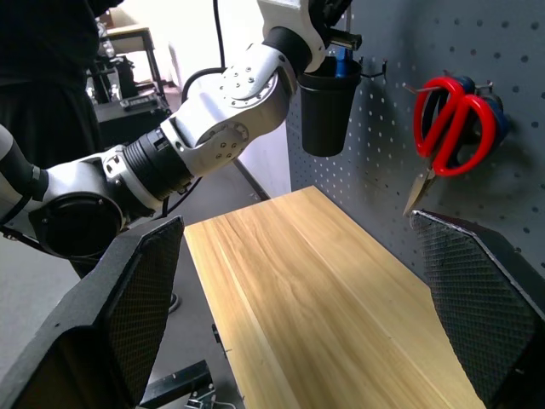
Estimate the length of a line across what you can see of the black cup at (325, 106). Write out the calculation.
Real span ≈ 6.4 cm
Edges: (301, 106), (351, 106)
Span in the image = 351 − 301 = 50 px
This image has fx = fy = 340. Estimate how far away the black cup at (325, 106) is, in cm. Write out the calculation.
Distance from the camera = focal length × real span ÷ span in the image = 340 × 6.4 ÷ 50 = 43.5 cm
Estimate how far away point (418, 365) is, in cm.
38.1
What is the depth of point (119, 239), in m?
0.08
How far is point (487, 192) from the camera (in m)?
0.35
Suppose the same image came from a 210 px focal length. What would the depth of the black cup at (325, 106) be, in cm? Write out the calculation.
Distance from the camera = focal length × real span ÷ span in the image = 210 × 6.4 ÷ 50 = 26.9 cm
